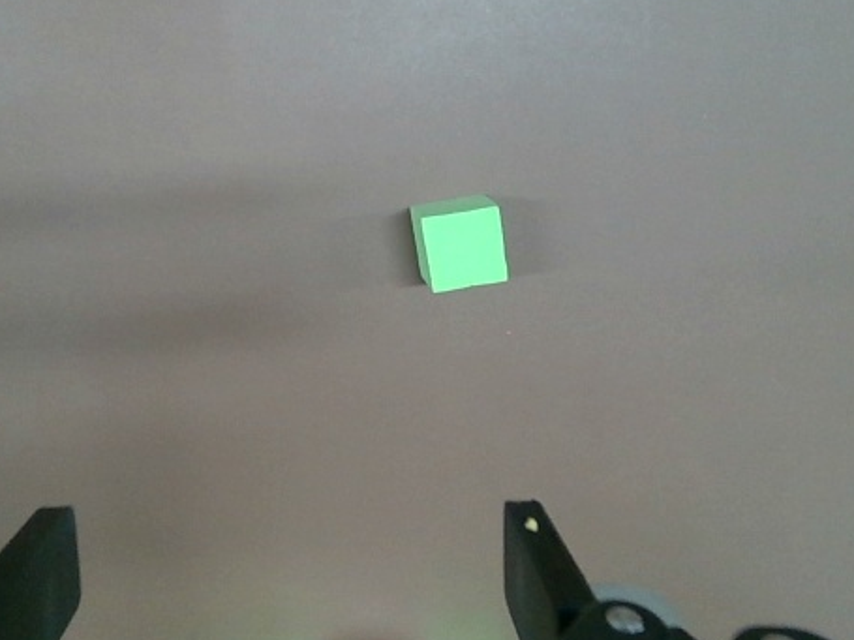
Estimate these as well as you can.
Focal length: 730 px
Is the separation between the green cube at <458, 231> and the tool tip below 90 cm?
Yep.
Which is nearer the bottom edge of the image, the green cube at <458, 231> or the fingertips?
The fingertips.
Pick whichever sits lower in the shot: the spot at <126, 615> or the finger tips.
The spot at <126, 615>.
